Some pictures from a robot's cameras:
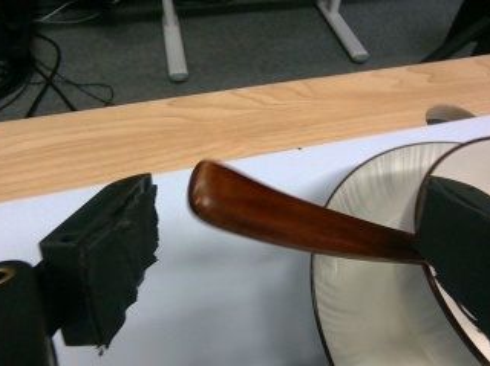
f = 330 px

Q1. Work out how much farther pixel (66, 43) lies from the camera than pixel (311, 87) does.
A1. 1099 millimetres

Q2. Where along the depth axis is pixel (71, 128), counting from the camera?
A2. 265 millimetres

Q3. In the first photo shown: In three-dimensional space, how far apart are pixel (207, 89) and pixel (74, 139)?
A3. 1044 millimetres

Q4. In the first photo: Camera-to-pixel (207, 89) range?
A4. 1252 millimetres

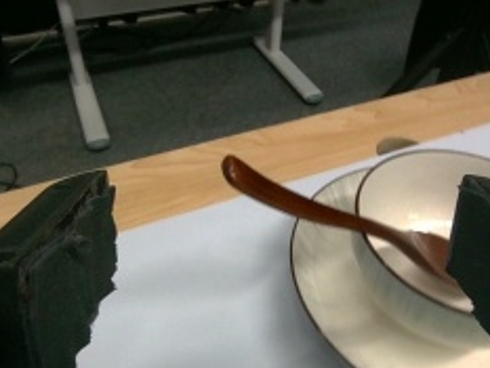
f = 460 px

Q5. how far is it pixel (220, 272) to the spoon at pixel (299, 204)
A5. 118 millimetres

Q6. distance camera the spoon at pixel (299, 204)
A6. 191 millimetres

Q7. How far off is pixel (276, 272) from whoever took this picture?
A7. 293 millimetres

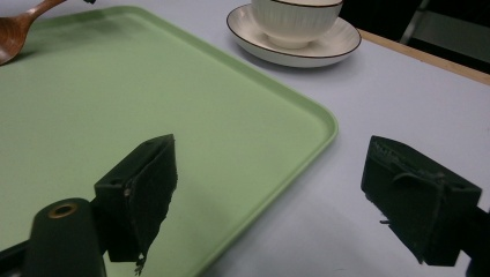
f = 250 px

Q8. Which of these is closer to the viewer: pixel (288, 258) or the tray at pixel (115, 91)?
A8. pixel (288, 258)

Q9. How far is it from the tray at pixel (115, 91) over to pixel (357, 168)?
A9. 241 millimetres

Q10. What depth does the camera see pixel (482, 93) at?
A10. 314 millimetres

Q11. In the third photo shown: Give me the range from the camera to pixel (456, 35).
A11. 1336 millimetres

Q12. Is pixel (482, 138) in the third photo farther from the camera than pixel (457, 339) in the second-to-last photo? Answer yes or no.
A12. yes

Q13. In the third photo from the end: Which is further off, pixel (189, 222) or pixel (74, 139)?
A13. pixel (74, 139)

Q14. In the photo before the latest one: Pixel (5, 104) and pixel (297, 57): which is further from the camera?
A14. pixel (297, 57)

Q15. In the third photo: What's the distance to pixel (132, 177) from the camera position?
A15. 65 millimetres

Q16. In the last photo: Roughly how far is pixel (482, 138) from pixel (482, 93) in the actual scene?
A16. 103 millimetres

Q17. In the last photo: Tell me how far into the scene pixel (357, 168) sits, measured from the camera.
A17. 210 millimetres

